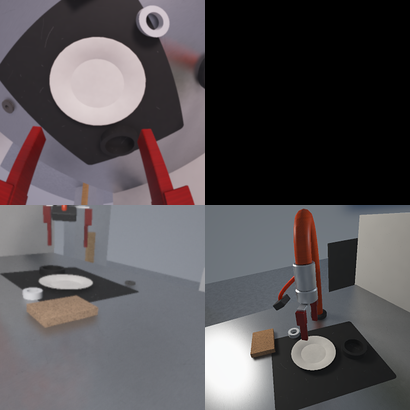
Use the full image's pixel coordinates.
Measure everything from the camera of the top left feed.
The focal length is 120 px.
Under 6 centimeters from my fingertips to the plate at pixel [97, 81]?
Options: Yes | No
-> No
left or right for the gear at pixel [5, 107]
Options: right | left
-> left
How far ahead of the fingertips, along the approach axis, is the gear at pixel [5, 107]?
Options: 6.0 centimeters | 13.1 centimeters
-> 13.1 centimeters
